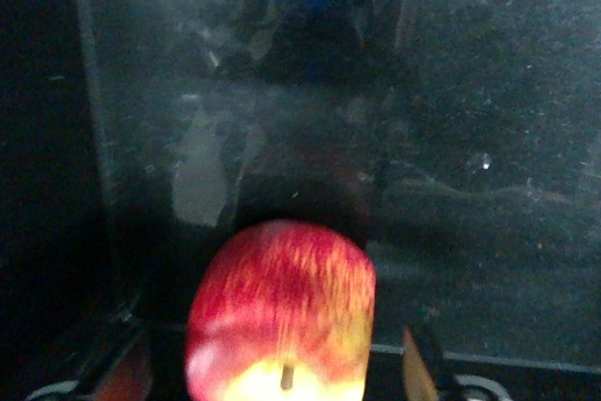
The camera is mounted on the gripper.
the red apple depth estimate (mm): 145
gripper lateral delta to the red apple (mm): right: 2
